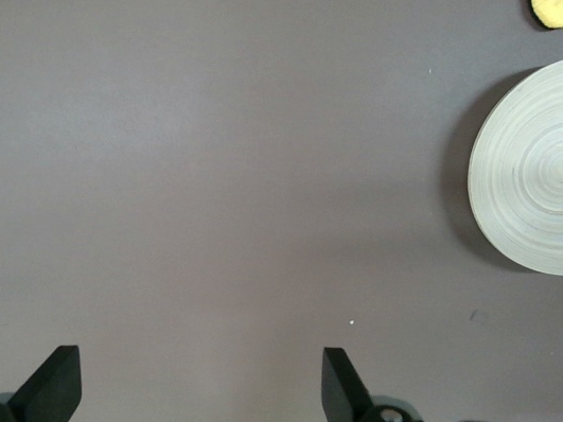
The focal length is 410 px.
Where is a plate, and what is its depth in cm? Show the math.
Pixel: (516, 156)
Opposite edges: (515, 87), (515, 261)
Apparent span = 261 - 87 = 174 px
Actual span ≈ 24.1 cm
Depth = focal length * actual span / apparent span = 410 * 24.1 / 174 = 56.8 cm
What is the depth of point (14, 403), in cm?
11.6
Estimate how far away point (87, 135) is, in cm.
62.8
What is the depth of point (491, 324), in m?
0.638
